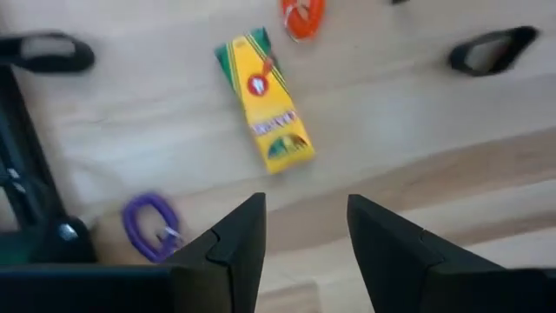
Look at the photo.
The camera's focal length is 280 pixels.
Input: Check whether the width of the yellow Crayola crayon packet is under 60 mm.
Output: yes
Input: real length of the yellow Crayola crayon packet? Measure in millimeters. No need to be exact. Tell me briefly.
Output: Around 96 mm long.
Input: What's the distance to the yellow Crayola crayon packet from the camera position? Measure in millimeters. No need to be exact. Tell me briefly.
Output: About 194 mm.
